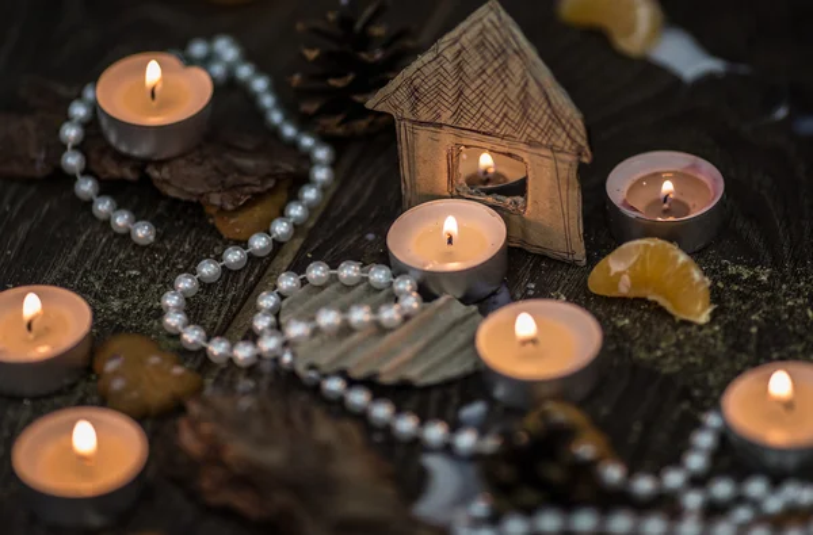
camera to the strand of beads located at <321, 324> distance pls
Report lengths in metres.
0.606

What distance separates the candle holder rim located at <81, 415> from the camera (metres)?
0.582

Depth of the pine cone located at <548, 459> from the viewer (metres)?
0.550

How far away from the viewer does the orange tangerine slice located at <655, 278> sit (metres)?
0.614

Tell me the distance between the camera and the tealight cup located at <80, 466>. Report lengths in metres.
0.573

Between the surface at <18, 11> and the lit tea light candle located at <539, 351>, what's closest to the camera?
lit tea light candle located at <539, 351>

